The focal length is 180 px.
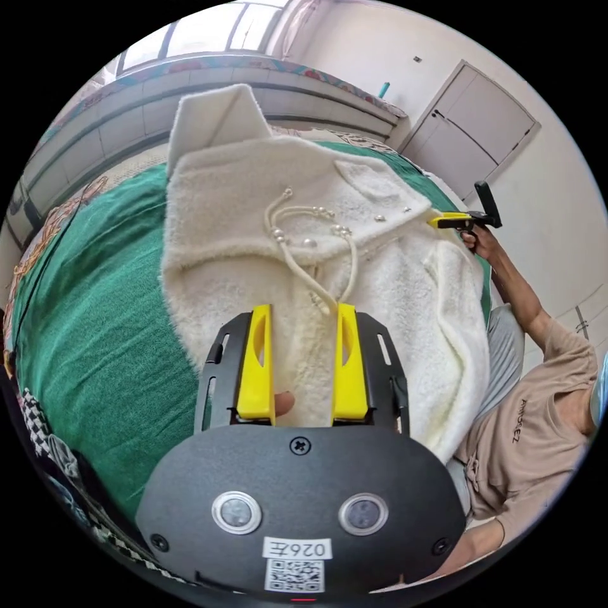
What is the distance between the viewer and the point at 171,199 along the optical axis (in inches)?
6.14

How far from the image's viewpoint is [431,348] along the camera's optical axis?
225mm

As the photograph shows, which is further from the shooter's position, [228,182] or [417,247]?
[417,247]

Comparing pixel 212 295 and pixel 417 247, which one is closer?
pixel 212 295

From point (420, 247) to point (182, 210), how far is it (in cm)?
42.0

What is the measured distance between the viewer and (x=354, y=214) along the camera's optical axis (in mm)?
300

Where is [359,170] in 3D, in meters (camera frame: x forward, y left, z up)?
(0.384, -0.145, 0.378)

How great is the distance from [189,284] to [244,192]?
150 millimetres

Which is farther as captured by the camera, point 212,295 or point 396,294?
point 396,294

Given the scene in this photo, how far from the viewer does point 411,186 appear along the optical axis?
52.3cm

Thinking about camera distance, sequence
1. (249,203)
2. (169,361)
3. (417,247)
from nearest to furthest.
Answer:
(169,361) → (249,203) → (417,247)

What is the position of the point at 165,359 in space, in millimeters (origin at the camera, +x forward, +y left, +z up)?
(146, 146, -52)

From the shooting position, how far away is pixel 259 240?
206 millimetres

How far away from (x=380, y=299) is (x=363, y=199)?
0.238 metres

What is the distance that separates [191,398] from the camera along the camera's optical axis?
141 mm

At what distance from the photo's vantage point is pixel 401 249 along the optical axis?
0.966 ft

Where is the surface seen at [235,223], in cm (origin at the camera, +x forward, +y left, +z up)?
(20.4, 9.1, 11.1)

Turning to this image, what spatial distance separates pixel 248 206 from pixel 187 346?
19.6cm

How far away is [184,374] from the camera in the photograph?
147mm

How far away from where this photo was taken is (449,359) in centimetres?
21.2

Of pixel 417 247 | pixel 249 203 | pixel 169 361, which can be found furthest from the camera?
pixel 417 247

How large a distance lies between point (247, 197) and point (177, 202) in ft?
0.318

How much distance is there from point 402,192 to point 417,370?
48.1cm
